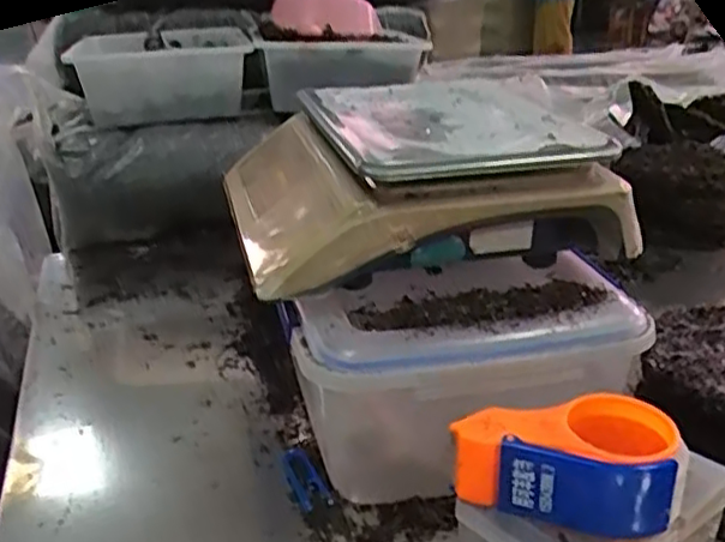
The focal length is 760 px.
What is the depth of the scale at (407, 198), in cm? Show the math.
Opposite edges: (227, 198), (622, 149)
Physical size: about 40.3 cm
Size in pixels = sqrt((622 - 227)^2 + (198 - 149)^2) = 398 px
Distance from the camera = focal length * physical size / size in pixels = 760 * 40.3 / 398 = 77.0 cm
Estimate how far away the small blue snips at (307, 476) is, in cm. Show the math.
Opposite edges: (298, 447), (329, 505)
Physical size: about 5.8 cm
Size in pixels = sqrt((329 - 298)^2 + (505 - 447)^2) = 66 px
Distance from the camera = focal length * physical size / size in pixels = 760 * 5.8 / 66 = 66.8 cm
